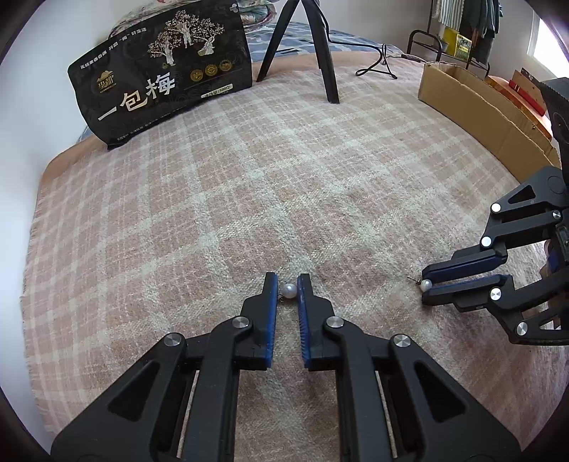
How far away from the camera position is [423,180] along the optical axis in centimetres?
15.9

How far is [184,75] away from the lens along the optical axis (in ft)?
0.671

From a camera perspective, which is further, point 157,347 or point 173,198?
point 173,198

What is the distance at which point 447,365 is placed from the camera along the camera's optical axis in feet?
0.279

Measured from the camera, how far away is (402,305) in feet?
0.362

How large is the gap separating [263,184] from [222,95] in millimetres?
187

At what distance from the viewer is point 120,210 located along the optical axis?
15.5cm

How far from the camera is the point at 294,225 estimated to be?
0.141 m

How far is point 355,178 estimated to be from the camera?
0.531 ft

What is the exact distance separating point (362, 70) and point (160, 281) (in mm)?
398

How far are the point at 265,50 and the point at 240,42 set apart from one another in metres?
0.327

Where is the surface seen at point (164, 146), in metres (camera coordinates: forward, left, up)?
(0.199, 0.129, 0.083)

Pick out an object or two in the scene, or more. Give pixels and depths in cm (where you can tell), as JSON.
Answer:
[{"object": "pink-and-cream plaid blanket", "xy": [249, 171], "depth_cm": 16.9}, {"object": "snack bag", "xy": [164, 75], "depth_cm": 19.1}, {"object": "cardboard box", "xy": [473, 107]}]

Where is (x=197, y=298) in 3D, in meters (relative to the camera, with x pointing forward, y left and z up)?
(0.117, 0.051, -0.044)

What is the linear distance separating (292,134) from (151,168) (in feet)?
0.465

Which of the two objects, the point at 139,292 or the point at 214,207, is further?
the point at 214,207

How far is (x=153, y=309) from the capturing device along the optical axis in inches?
4.39

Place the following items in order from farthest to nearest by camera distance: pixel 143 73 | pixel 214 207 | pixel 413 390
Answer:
pixel 143 73 > pixel 214 207 > pixel 413 390
